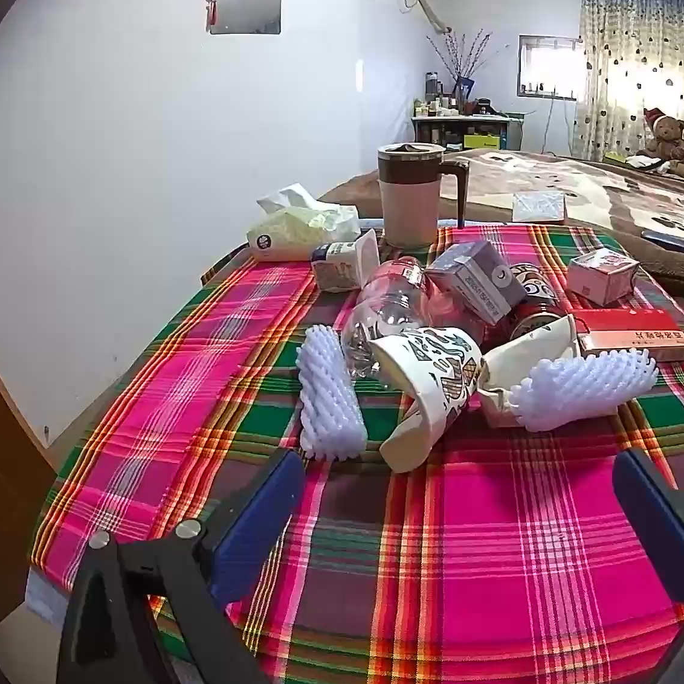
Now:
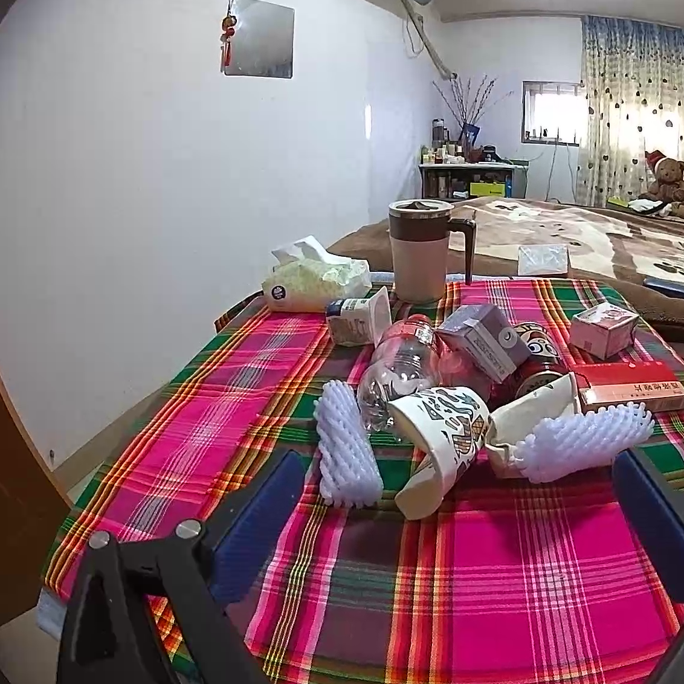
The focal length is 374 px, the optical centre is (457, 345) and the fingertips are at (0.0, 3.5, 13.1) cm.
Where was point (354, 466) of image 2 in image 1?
[335, 415]
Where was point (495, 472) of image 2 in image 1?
[488, 420]
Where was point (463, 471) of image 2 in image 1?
[453, 418]
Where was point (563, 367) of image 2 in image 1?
[560, 310]
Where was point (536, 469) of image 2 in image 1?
[533, 417]
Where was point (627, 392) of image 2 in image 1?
[628, 339]
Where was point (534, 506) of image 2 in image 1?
[531, 457]
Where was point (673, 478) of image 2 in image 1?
[678, 431]
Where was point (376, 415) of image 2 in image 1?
[361, 359]
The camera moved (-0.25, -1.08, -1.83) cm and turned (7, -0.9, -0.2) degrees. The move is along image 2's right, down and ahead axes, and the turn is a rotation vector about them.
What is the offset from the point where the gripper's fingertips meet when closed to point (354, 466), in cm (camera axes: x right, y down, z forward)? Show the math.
In image 1: (335, 415)
Lens distortion: too large to triangulate
Depth ≈ 21.6 cm
Right of the camera ≈ -6.4 cm
Down from the camera ≈ 7.5 cm
Offset = (right, down, depth) - fingertips = (-6.4, 7.5, 21.6) - (0.0, 3.5, 13.1) = (-6.4, 4.0, 8.5) cm
Is that point where the fingertips would close? no
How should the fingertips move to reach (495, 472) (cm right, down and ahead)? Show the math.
In image 1: (488, 420)
Lens distortion: small
Without the rotation = (488, 420) rotated by (-7, 0.9, 0.2) degrees = (495, 469)
Shift in y = 469 - 472 = -3 px, too small to triangulate
Depth ≈ 22.4 cm
Right of the camera ≈ 2.4 cm
Down from the camera ≈ 8.0 cm
Offset = (right, down, depth) - fingertips = (2.4, 8.0, 22.4) - (0.0, 3.5, 13.1) = (2.4, 4.5, 9.3) cm
Is that point where the fingertips would close? no
